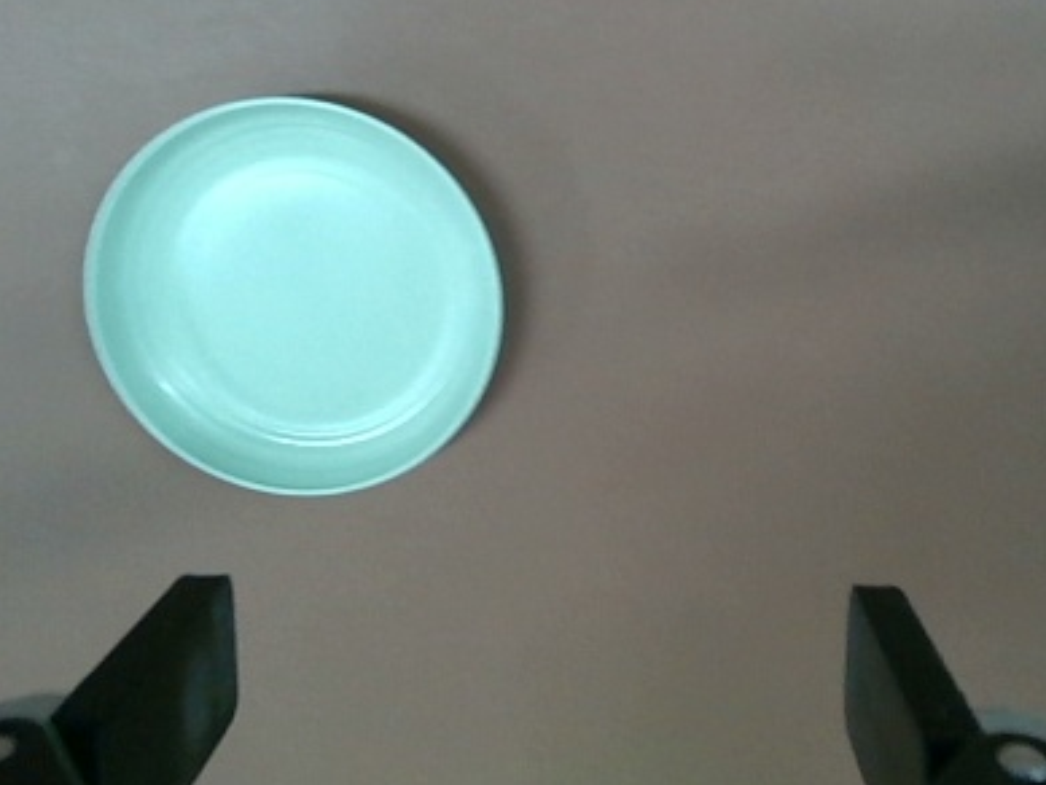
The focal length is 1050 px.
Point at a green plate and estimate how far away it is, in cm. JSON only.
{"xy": [297, 286], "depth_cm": 52.0}
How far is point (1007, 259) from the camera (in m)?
0.530
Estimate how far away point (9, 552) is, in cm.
55.4
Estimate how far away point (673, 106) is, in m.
0.508
